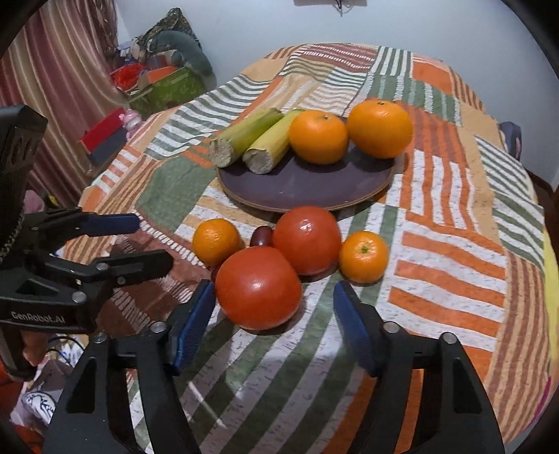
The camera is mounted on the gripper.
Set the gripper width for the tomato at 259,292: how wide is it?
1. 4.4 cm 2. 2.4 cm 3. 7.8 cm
1.
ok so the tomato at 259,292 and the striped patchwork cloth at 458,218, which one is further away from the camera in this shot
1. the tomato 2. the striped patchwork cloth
2.
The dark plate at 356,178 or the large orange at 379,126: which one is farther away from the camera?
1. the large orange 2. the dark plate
2.
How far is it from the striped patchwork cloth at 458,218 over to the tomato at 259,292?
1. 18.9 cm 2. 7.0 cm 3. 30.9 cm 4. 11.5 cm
1.
